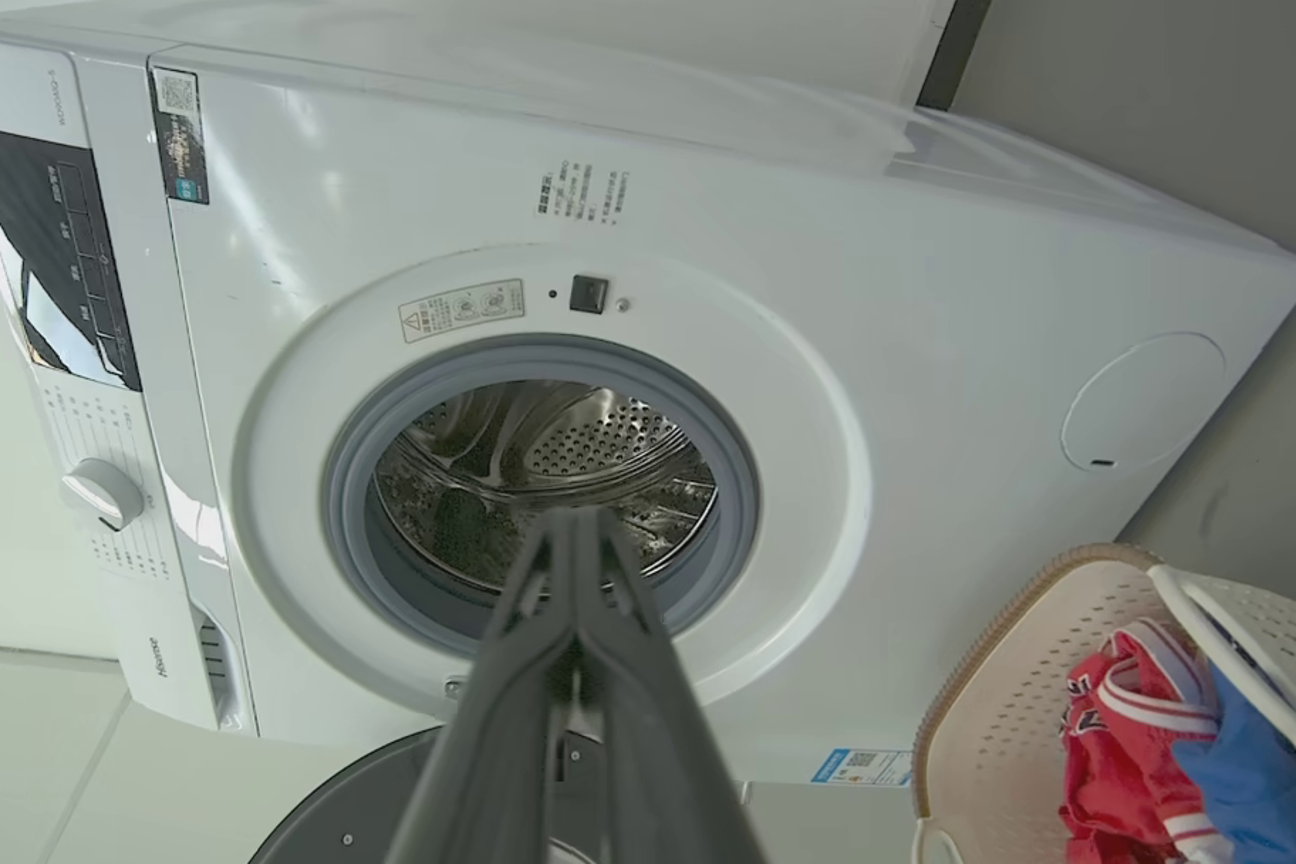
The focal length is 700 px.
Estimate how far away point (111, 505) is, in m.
0.51
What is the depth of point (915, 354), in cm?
44.9
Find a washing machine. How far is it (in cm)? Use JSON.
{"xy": [448, 274], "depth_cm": 43.1}
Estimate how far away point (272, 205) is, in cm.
39.0
